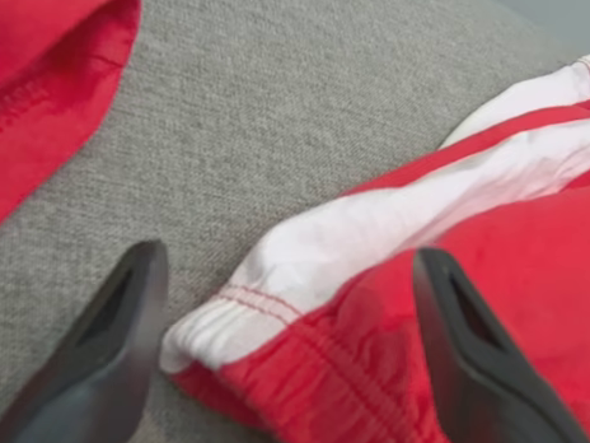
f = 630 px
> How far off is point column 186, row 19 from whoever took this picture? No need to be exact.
About 16 cm
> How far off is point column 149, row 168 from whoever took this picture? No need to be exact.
About 13 cm
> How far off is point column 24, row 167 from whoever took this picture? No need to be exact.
About 11 cm
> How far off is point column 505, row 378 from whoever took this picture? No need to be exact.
About 8 cm
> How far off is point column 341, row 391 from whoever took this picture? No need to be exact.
About 11 cm
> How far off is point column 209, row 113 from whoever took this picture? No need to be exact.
About 15 cm
